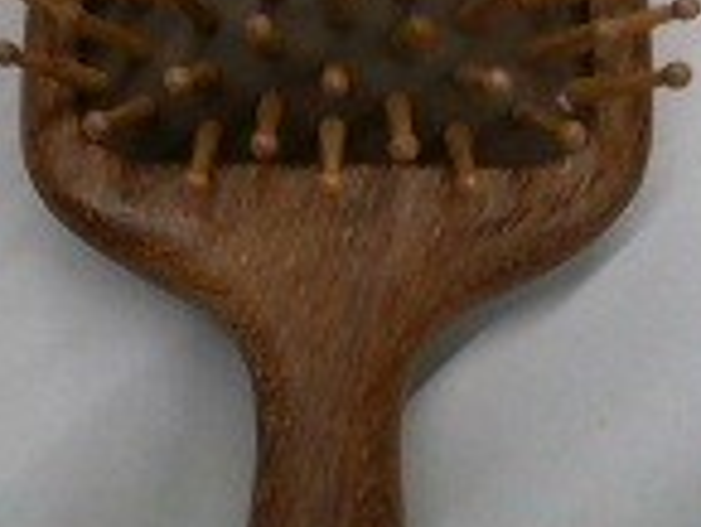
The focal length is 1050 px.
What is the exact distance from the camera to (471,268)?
5.16 inches

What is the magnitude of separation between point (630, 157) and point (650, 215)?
0.056ft

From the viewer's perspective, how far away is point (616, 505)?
0.139 metres

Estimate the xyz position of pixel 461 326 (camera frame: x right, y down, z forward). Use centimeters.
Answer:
(1.5, 0.8, 14.4)

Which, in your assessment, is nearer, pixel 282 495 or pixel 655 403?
pixel 282 495

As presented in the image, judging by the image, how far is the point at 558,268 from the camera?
147 millimetres

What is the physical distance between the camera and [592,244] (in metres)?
0.148

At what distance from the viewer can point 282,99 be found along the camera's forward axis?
12.8 cm

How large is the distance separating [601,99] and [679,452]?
47mm

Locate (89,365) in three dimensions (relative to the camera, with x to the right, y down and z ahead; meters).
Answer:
(-0.035, 0.014, 0.139)

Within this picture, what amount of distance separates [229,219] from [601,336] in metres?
0.053

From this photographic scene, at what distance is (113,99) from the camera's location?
0.128 m

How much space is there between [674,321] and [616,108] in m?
0.031

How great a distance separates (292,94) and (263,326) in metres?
0.029

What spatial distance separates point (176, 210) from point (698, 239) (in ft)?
0.237

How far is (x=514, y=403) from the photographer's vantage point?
0.465 feet

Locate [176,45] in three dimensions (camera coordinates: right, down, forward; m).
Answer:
(-0.020, -0.025, 0.117)

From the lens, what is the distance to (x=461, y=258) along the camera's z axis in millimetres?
131

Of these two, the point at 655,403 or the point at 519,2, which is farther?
the point at 655,403

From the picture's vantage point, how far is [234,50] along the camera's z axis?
12.1 centimetres
